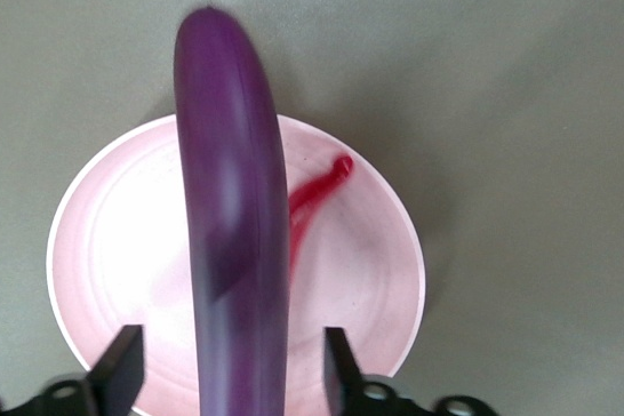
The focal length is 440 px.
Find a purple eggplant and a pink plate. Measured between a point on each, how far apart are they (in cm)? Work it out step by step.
Purple eggplant: pixel (231, 153), depth: about 13.1 cm
Pink plate: pixel (117, 245), depth: about 24.6 cm
Gap in the image plane: about 8.4 cm
Depth gap = 24.6 - 13.1 = 11.5 cm
Total distance = sqrt(gap in the image plane^2 + depth gap^2) = sqrt(8.4^2 + 11.5^2) = 14.2 cm
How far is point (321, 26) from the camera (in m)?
0.211
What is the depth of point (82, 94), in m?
0.228
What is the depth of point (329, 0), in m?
0.207
